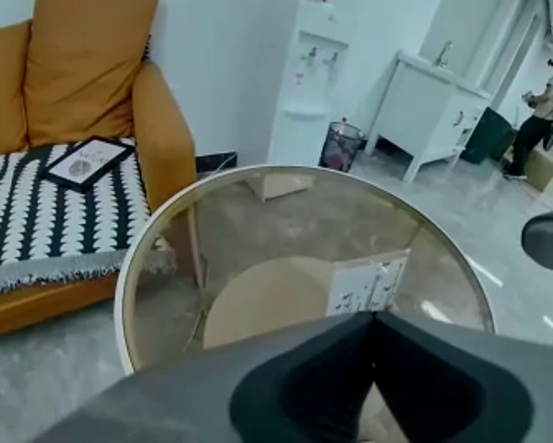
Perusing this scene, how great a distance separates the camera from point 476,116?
1467mm

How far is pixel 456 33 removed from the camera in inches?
57.43

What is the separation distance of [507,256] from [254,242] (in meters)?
1.494

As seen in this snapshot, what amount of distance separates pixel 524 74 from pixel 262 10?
4990 millimetres

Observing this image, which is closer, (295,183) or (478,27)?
(295,183)

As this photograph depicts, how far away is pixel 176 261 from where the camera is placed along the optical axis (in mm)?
542

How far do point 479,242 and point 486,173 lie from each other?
57.79 inches

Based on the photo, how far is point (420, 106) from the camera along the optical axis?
4.140 feet

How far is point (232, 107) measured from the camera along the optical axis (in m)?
1.099

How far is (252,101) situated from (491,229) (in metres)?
1.655

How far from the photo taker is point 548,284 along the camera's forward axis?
3.027ft

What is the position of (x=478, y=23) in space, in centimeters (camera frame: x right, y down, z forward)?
(190.2, -203.7, 146.3)

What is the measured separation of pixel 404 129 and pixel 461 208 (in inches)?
27.81

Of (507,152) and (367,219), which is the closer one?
(367,219)

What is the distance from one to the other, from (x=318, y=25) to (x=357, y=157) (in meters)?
1.097

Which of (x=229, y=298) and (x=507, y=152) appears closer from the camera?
(x=229, y=298)

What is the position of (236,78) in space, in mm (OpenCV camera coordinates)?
(-204, -598, 1000)

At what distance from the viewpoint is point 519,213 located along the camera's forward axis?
4.849ft

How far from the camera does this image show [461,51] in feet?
5.472

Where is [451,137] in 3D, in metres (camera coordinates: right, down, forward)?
(1.266, -0.614, 1.448)

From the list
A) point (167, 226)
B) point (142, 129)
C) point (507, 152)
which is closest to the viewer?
point (167, 226)

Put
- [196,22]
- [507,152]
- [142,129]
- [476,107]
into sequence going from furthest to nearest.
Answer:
[507,152]
[476,107]
[196,22]
[142,129]

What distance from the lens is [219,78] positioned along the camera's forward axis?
3.195 ft
